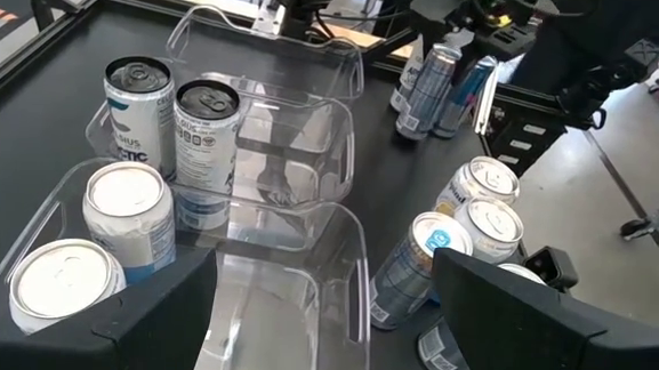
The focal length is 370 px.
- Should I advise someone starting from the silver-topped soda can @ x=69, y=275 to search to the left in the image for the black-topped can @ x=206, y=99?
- no
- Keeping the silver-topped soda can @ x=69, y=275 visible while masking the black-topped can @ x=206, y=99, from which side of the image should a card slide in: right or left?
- right
